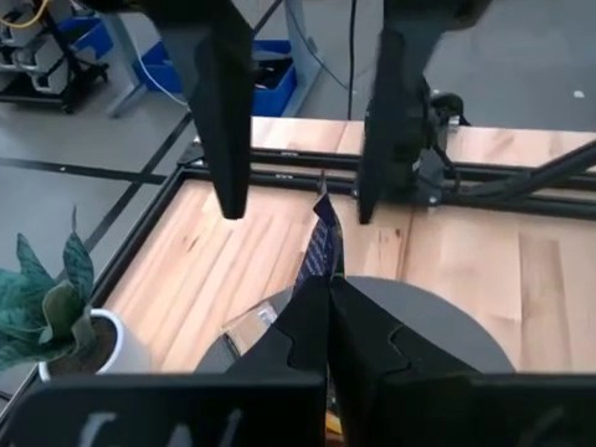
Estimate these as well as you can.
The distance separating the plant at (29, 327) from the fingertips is 36.3 centimetres.
